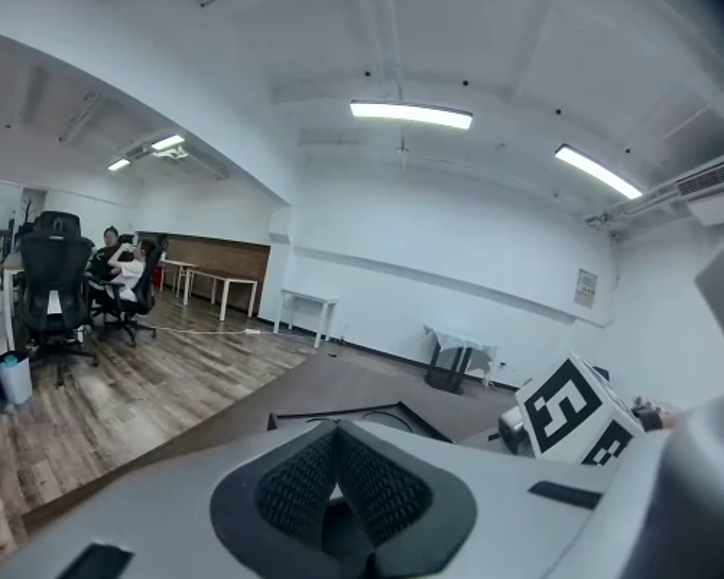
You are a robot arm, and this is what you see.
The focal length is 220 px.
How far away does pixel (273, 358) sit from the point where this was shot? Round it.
8 ft.
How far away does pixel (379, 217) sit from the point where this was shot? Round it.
12 ft.
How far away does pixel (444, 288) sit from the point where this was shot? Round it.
12 ft.
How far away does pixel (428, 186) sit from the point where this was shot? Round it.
12 ft.
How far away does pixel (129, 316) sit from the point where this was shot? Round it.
6 ft.
